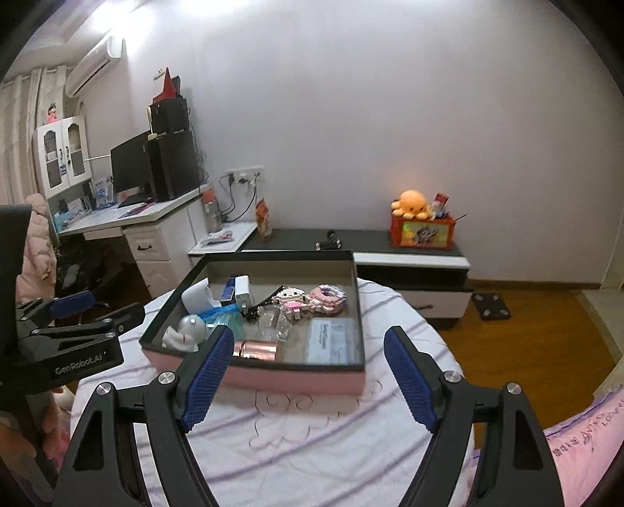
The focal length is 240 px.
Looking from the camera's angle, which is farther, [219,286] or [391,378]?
[219,286]

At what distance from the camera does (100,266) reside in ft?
4.50

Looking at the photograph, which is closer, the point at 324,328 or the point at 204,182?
the point at 324,328

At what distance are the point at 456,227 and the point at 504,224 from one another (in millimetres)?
379

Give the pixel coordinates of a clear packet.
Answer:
(332, 343)

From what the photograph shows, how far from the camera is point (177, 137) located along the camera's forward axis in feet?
3.42

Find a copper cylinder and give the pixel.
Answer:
[256,350]

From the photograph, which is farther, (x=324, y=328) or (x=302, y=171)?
(x=302, y=171)

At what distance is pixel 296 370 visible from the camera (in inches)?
8.74

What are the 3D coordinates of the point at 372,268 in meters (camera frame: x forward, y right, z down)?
(1.098, 0.303, 0.005)

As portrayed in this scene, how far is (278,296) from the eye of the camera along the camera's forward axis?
0.37 metres

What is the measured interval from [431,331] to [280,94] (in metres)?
1.30

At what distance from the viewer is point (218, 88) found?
1046 mm

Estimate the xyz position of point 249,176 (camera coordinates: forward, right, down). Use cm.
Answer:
(132.1, -34.5, -53.7)

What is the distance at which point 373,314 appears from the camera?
345mm

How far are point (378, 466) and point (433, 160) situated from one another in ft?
4.47

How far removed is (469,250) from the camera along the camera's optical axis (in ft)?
4.29

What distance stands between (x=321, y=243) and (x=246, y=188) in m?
0.59

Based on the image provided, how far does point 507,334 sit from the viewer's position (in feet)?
3.35
